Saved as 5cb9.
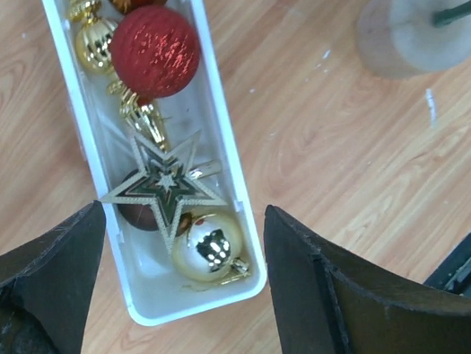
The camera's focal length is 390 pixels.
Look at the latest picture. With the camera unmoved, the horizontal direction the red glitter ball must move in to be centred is right.
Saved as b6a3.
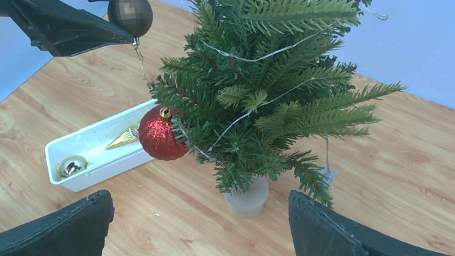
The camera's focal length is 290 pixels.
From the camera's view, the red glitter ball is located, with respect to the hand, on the left.
